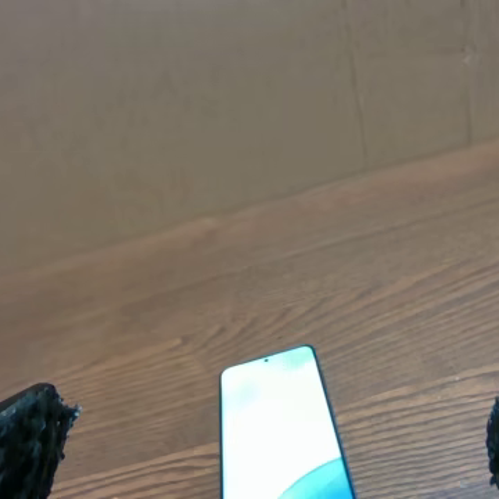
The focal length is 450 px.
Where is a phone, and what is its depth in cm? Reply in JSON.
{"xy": [284, 463], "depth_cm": 26.2}
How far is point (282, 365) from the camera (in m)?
0.330
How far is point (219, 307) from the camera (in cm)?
43.0
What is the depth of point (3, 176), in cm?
56.8
